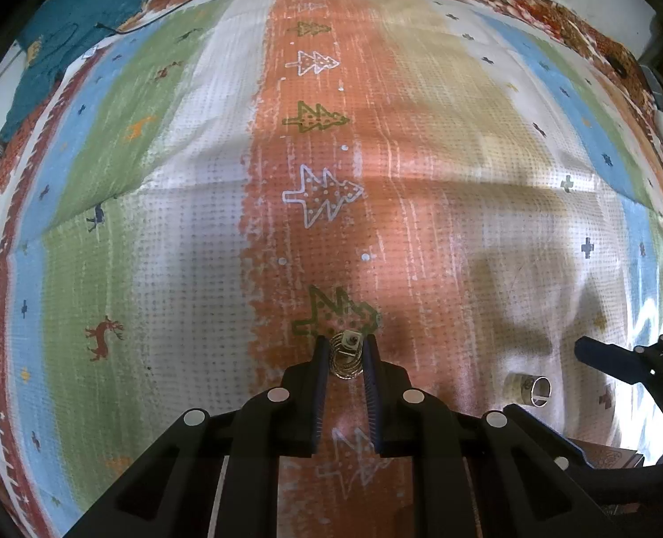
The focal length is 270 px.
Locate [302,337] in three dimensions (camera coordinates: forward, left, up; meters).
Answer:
(0.121, 0.013, -0.031)

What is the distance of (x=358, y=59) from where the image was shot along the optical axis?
0.177 metres

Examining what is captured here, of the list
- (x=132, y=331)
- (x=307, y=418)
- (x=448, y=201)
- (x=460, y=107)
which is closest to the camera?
(x=307, y=418)

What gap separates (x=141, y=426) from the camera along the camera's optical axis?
10.1 cm

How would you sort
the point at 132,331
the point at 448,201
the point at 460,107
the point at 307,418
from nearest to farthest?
the point at 307,418
the point at 132,331
the point at 448,201
the point at 460,107

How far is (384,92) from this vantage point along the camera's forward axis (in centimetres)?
16.7

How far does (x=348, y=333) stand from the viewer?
0.123 meters

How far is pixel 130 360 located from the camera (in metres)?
0.111

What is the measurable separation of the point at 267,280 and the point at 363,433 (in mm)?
85

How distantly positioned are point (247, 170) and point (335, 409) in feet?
0.432

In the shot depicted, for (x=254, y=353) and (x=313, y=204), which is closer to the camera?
(x=254, y=353)

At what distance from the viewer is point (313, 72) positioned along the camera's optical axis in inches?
6.70

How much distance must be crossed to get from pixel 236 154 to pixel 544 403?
0.784 feet

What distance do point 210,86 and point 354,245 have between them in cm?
17.5

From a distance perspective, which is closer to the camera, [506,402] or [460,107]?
[506,402]

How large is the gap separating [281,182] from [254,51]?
15.7cm

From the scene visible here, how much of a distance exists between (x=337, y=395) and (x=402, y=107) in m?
0.184

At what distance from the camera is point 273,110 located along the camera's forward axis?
6.21 inches

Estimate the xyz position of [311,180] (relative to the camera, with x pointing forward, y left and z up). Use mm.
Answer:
(142, 11, 48)

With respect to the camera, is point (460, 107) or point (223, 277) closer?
point (223, 277)

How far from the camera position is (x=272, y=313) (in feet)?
0.404

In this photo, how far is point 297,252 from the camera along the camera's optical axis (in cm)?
13.1

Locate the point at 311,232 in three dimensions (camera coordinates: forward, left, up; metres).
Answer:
(0.135, 0.010, 0.018)
